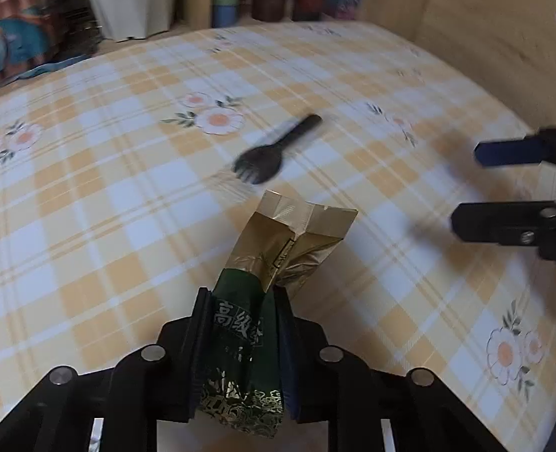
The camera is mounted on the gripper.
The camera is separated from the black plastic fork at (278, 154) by 21 centimeters.
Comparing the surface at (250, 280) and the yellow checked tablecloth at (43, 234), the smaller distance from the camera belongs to the surface at (250, 280).
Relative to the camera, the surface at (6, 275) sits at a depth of 12 centimeters.
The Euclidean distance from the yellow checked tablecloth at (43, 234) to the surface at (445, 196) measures 29 centimeters.
